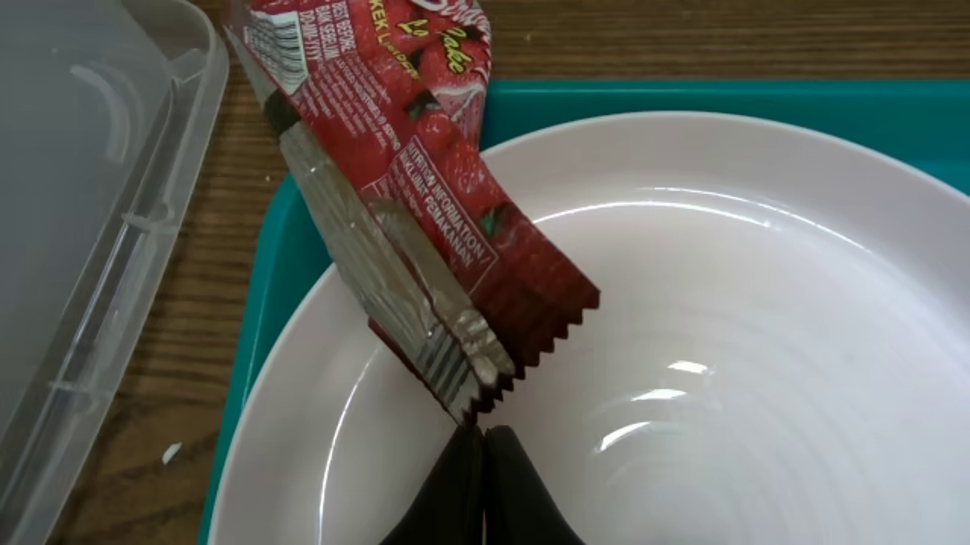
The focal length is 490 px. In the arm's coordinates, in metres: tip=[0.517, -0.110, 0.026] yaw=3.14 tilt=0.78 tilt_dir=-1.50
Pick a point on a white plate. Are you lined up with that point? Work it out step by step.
White plate: at (743, 415)
Where the gripper would land if it went straight down: (488, 445)
Gap right in the picture: about 0.058 m
Gap up in the picture: about 0.007 m
Picture right, in the arm's axes = (cos(yaw), sin(yaw)) = (cos(3.14), sin(3.14)) = (-1.000, 0.002)
Picture up, in the arm's axes = (-sin(yaw), cos(yaw)) = (-0.002, -1.000)
Move = gap right * picture right + gap up * picture up = 0.058 * (-1.000, 0.002) + 0.007 * (-0.002, -1.000) = (-0.058, -0.007) m
New position = tip + move = (0.517, -0.110) + (-0.058, -0.007) = (0.459, -0.117) m
Length of the move = sqrt((-0.058)^2 + (-0.007)^2) = 0.058 m
Lined up (within 0.02 m)? 0.058 >= 0.02, so no
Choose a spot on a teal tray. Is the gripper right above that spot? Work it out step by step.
Teal tray: at (904, 118)
Where the gripper would land if it went straight down: (488, 445)
Gap right in the picture: about 0.105 m
Gap up in the picture: about 0.078 m
Picture right, in the arm's axes = (cos(yaw), sin(yaw)) = (cos(3.14), sin(3.14)) = (-1.000, 0.002)
Picture up, in the arm's axes = (-sin(yaw), cos(yaw)) = (-0.002, -1.000)
Move = gap right * picture right + gap up * picture up = 0.105 * (-1.000, 0.002) + 0.078 * (-0.002, -1.000) = (-0.105, -0.078) m
New position = tip + move = (0.517, -0.110) + (-0.105, -0.078) = (0.412, -0.188) m
Length of the move = sqrt((-0.105)^2 + (-0.078)^2) = 0.131 m
Lined up (within 0.02 m)? 0.131 >= 0.02, so no
